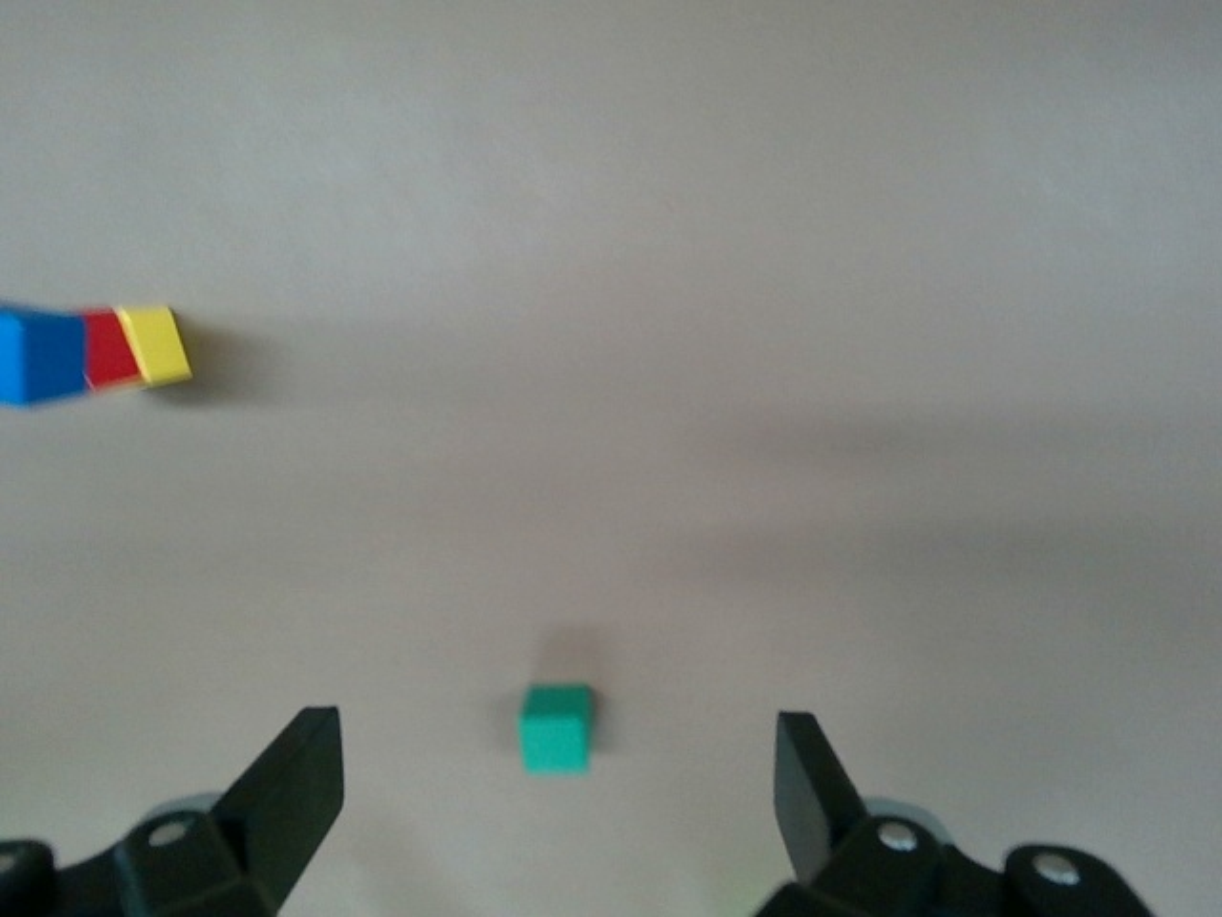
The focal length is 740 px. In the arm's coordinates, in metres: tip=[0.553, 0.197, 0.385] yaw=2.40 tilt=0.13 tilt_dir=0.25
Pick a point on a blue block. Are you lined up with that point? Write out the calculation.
Blue block: at (41, 342)
Going straight down, the gripper lands at: (633, 424)
Offset right in the image ≈ -0.330 m
Offset up in the image ≈ 0.071 m
Image right, in the arm's axes = (cos(yaw), sin(yaw)) = (cos(2.40), sin(2.40)) = (-0.737, 0.675)
Image up, in the arm's axes = (-sin(yaw), cos(yaw)) = (-0.675, -0.737)
Move = offset right × image right + offset up × image up = -0.330 × (-0.737, 0.675) + 0.071 × (-0.675, -0.737) = (0.195, -0.275) m
Goal = tip + move = (0.553, 0.197) + (0.195, -0.275) = (0.748, -0.078) m
Length of the move = √(0.195² + (-0.275)²) = 0.337 m
Lined up (within 0.02 m)? 0.337 ≥ 0.02, so no
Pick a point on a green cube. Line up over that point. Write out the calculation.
Green cube: at (558, 711)
Going straight down, the gripper lands at: (633, 424)
Offset right in the image ≈ -0.058 m
Offset up in the image ≈ -0.218 m
Image right, in the arm's axes = (cos(yaw), sin(yaw)) = (cos(2.40), sin(2.40)) = (-0.737, 0.675)
Image up, in the arm's axes = (-sin(yaw), cos(yaw)) = (-0.675, -0.737)
Move = offset right × image right + offset up × image up = -0.058 × (-0.737, 0.675) + (-0.218) × (-0.675, -0.737) = (0.190, 0.122) m
Goal = tip + move = (0.553, 0.197) + (0.190, 0.122) = (0.743, 0.319) m
Length of the move = √(0.190² + 0.122²) = 0.226 m
Already lined up (within 0.02 m)? 0.226 ≥ 0.02, so no
